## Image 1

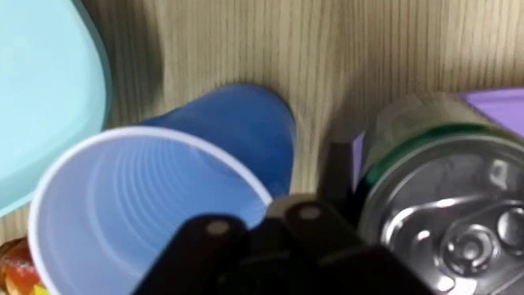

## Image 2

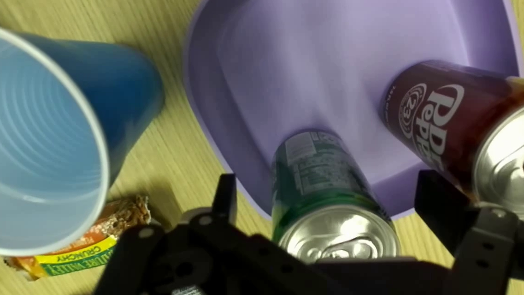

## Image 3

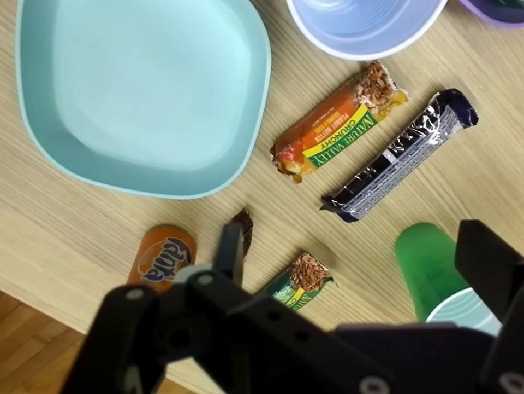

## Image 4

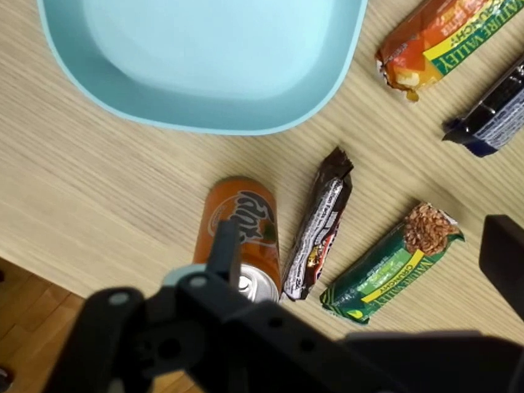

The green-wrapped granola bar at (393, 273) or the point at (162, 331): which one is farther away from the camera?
the green-wrapped granola bar at (393, 273)
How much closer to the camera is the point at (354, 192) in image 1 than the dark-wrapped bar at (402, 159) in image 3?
21.3 cm
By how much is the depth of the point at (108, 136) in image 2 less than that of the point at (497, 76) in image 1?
15.4 cm
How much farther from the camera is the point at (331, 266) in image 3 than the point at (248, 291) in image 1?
32.4 cm
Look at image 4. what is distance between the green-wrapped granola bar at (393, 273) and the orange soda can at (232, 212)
14.5 cm
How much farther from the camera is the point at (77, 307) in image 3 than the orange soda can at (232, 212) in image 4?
14.4 cm
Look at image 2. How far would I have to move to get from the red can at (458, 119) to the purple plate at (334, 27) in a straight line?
10.3 cm
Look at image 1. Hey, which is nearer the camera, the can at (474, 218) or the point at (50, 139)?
the can at (474, 218)
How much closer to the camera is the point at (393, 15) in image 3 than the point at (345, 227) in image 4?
10.4 cm
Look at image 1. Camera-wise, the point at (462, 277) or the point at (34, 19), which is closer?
the point at (462, 277)
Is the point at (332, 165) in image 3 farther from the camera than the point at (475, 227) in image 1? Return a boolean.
true
